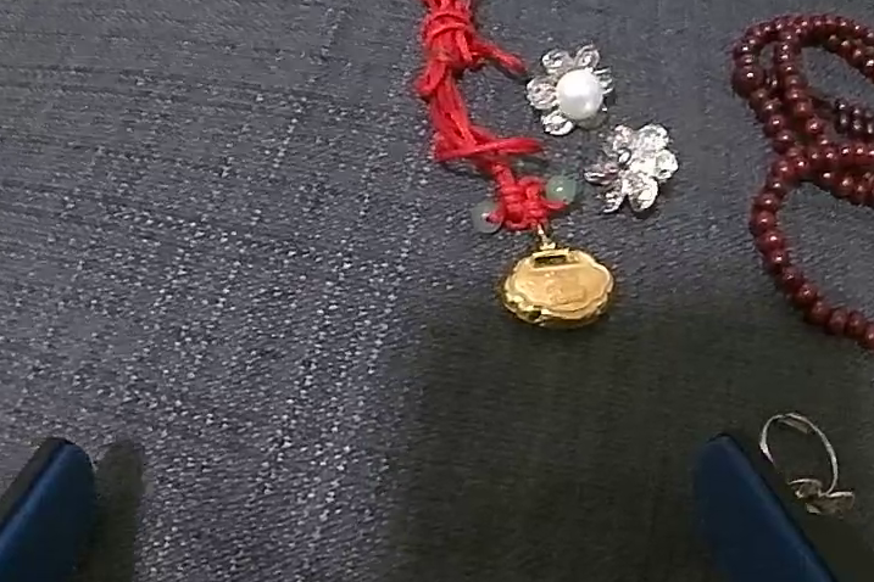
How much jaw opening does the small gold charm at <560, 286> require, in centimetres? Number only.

1.9

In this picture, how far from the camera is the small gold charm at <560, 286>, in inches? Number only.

5.4

